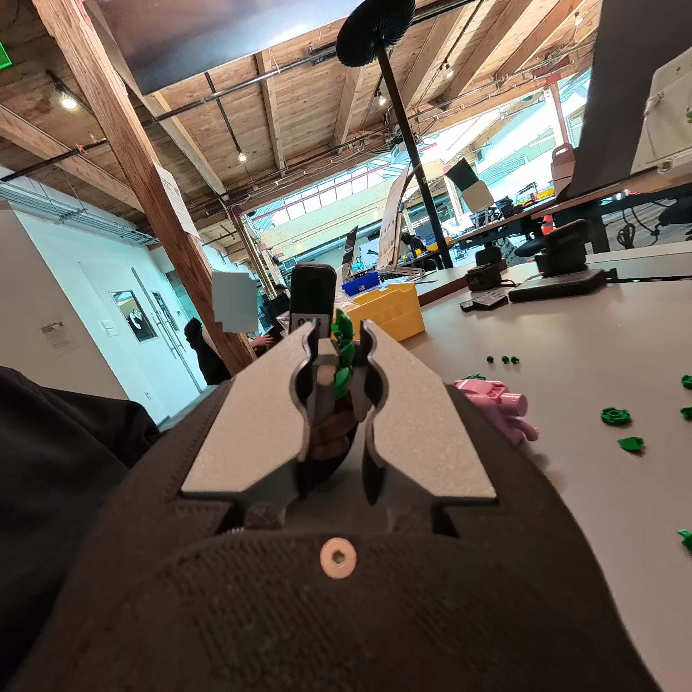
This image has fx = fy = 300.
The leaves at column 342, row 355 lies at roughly 0.161 m from the camera.
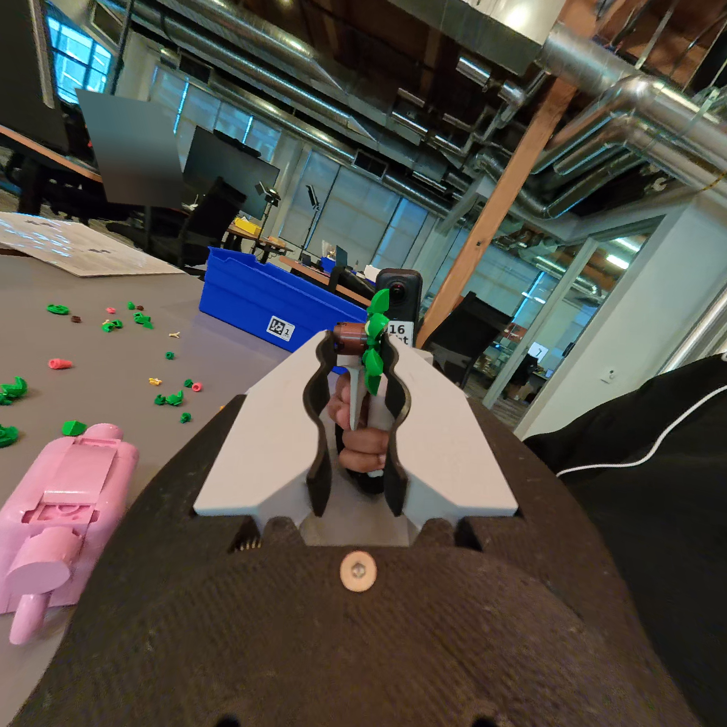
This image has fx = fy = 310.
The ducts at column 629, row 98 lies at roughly 1.819 m from the camera.
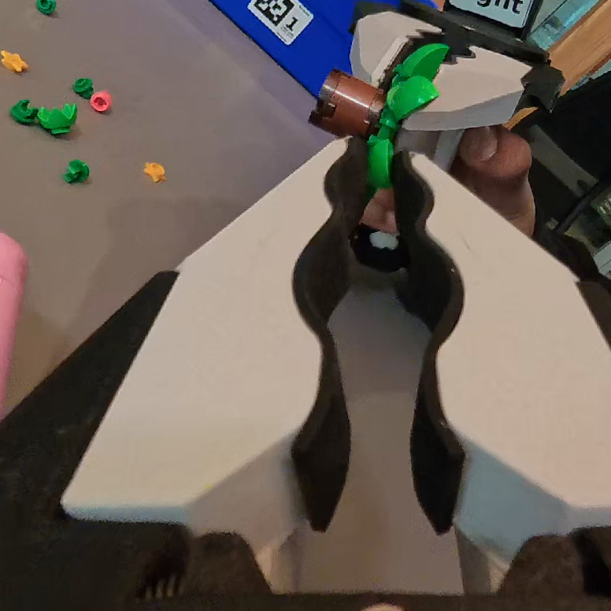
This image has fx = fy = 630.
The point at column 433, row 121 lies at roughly 0.169 m from the camera.
